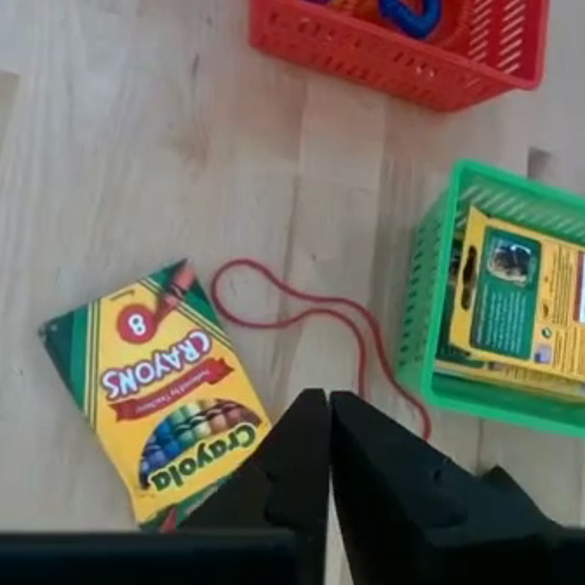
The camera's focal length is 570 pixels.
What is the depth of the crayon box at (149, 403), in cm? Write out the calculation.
Real size ≈ 6.7 cm
Edges: (97, 430), (237, 360)
Size in the image = √((237 - 97)² + (430 - 360)²) = 157 px
Distance from the camera = focal length · real size / size in the image = 570 · 6.7 / 157 = 24.3 cm
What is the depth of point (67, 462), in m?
0.244
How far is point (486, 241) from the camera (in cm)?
27.6
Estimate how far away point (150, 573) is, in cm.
3.5
